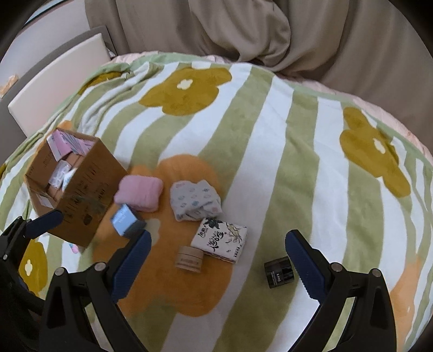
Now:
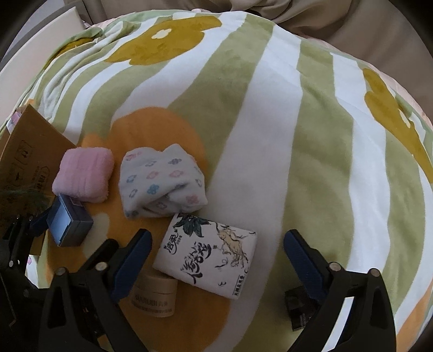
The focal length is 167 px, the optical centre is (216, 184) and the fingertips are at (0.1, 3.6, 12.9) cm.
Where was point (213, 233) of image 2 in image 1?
[225, 226]
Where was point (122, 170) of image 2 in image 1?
[173, 192]
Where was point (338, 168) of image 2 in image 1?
[305, 193]
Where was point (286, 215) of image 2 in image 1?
[266, 220]
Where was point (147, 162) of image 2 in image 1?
[190, 189]
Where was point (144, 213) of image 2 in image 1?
[186, 217]
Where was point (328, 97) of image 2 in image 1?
[303, 144]
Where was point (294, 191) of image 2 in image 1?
[273, 207]
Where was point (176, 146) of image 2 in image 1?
[204, 181]
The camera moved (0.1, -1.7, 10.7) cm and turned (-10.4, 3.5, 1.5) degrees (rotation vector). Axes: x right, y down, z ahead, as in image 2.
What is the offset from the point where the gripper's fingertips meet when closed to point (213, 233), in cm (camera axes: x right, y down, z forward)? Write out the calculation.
Same point in image 1: (225, 226)
Lens distortion: small
With the camera's turn undone = (225, 226) rotated by (10.4, -3.5, -1.5) degrees = (215, 195)
Disparity in y = 195 - 233 = -38 px
Pixels from centre = 195 - 184 = 11 px
Depth = (focal length · move down - pixels from centre · move ahead) / disparity = (167 · (-1.7) - 11 · 10.7) / (-38) = (-283.9 - 117.7) / (-38) = -401.6 / (-38) = 10.6 cm
Right of the camera = (x - centre x) · depth / focal length = (213 - 216) · 10.6 / 167 = -0.2 cm
Down from the camera = (y - centre y) · depth / focal length = (233 - 184) · 10.6 / 167 = 3.1 cm
From the fingertips = (right, down, depth) - fingertips = (-0.2, 3.1, 10.6) - (0.1, 3.6, 12.9) = (-0.3, -0.5, -2.3) cm
Between the fingers? maybe
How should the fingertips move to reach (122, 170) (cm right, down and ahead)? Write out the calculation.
Same point in image 1: (173, 192)
Lens distortion: too large to triangulate
Estimated depth ≈ 11.9 cm
Right of the camera ≈ -7.5 cm
Down from the camera ≈ -1.2 cm
From the fingertips = (right, down, depth) - fingertips = (-7.5, -1.2, 11.9) - (0.1, 3.6, 12.9) = (-7.6, -4.8, -1.0) cm
Between the fingers? no
